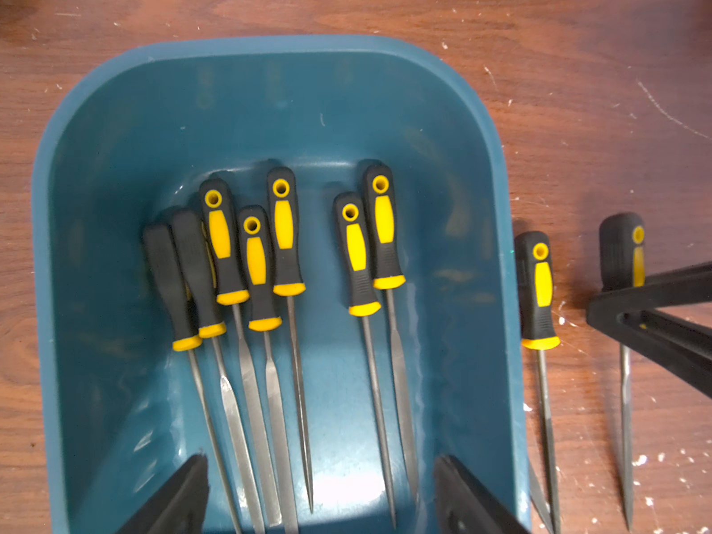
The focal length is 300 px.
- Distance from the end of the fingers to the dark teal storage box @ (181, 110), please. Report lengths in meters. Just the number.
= 0.13
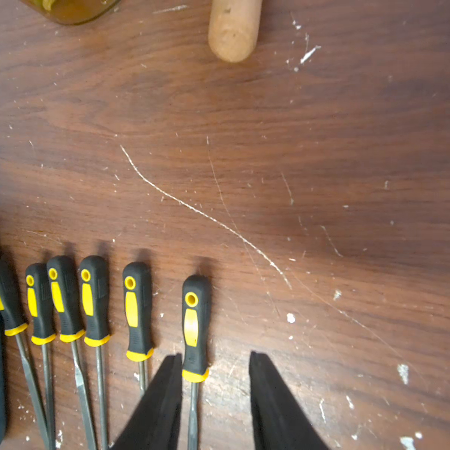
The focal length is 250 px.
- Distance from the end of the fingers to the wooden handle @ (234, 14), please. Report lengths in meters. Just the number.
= 0.15
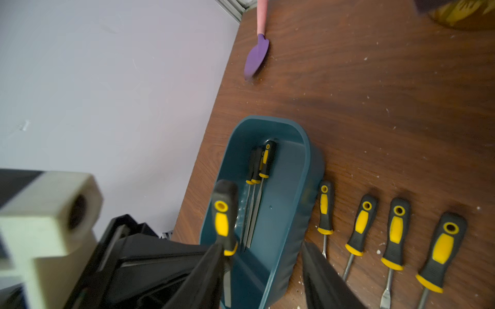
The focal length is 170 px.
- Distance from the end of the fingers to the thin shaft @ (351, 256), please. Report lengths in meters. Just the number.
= 0.15
